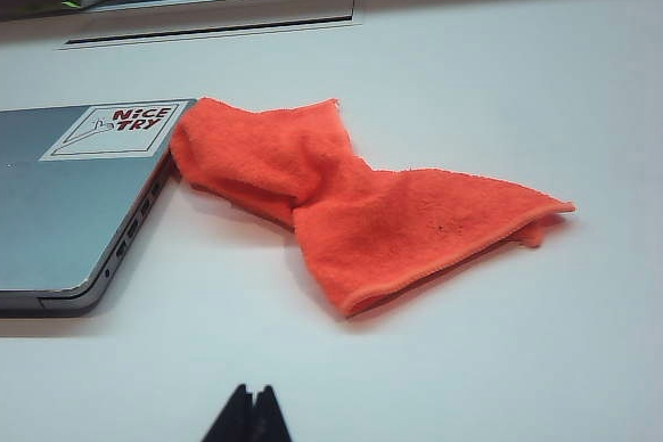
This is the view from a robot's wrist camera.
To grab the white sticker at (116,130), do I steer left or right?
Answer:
Confirmed: left.
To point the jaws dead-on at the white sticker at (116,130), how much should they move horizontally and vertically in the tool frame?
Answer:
You'd move 15 cm left and 8 cm down.
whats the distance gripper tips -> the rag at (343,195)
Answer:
Close to 21 cm.
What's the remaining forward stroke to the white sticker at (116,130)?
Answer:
Approximately 32 cm.
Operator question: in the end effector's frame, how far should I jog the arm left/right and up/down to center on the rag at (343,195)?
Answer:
You'd move 3 cm right and 7 cm down.
